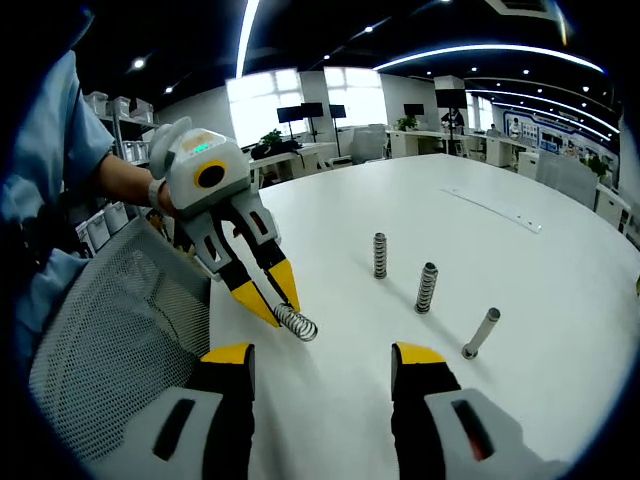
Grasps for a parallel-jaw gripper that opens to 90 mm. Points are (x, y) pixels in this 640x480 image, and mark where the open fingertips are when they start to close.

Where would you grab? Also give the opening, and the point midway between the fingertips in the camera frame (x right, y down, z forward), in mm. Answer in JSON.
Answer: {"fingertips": [[415, 297], [437, 283]], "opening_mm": 33, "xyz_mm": [103, 42, 191]}

